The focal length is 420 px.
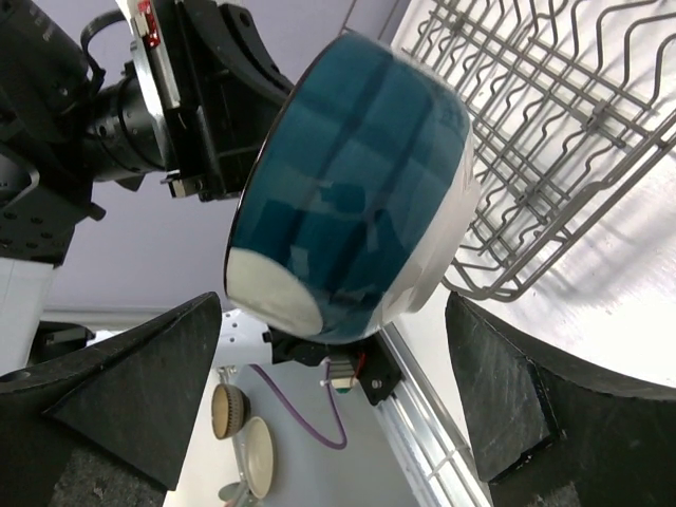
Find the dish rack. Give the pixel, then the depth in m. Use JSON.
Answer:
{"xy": [549, 127], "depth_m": 0.382}

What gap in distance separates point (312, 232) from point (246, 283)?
0.029m

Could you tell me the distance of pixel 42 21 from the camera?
0.214 m

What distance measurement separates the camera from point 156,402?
100mm

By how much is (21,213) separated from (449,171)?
0.266 metres

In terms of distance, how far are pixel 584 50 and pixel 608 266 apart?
0.194 meters

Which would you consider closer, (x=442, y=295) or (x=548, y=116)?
(x=548, y=116)

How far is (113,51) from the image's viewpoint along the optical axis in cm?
52.4

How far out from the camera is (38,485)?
0.066 m

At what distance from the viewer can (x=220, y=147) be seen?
0.697 feet

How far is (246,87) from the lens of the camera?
20.7cm

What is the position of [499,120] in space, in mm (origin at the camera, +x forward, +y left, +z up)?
(427, -158, 135)

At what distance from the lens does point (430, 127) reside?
0.385 ft

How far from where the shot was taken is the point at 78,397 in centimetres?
7.1

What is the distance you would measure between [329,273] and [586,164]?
1.044ft

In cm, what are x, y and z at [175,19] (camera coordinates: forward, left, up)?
(19.4, 8.1, 11.0)

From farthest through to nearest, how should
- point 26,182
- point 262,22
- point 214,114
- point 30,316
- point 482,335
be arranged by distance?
point 262,22, point 30,316, point 26,182, point 214,114, point 482,335
